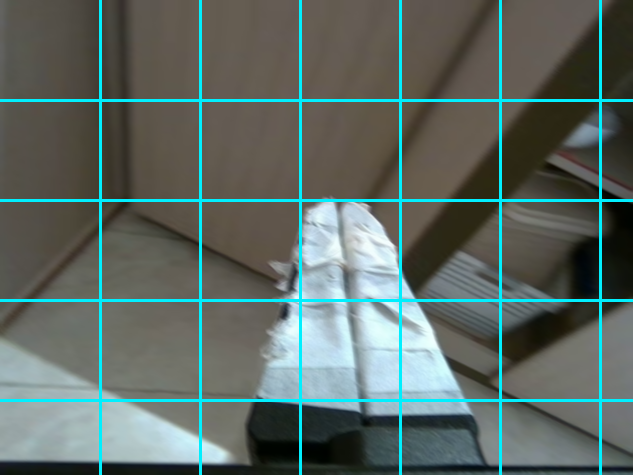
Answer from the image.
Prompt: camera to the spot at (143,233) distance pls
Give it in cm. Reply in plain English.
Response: The picture puts the spot at (143,233) at a depth of 92.9 cm.

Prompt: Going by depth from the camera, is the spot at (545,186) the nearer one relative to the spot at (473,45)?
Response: No

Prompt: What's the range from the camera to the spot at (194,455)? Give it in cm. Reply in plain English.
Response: From the look of it, the spot at (194,455) is 70.5 cm from the camera.

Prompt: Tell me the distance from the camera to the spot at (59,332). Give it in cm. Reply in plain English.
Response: The z-distance from the camera to the spot at (59,332) is 74.0 cm.

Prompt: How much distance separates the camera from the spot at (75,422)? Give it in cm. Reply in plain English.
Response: From the lens, the spot at (75,422) is about 66.7 cm away.

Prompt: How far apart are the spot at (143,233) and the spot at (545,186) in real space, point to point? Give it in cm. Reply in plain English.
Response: The distance of the spot at (143,233) from the spot at (545,186) is about 80.1 cm.

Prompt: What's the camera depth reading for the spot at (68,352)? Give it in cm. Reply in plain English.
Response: The range from the camera to the spot at (68,352) is 72.6 cm.

